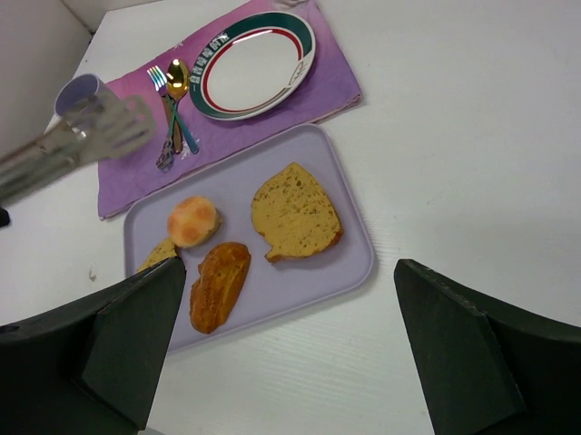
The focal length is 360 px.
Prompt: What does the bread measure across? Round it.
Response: Approximately 7 cm.

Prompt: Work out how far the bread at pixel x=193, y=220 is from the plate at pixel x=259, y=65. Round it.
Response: Approximately 26 cm.

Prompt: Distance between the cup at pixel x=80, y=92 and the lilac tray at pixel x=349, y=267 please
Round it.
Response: Approximately 46 cm.

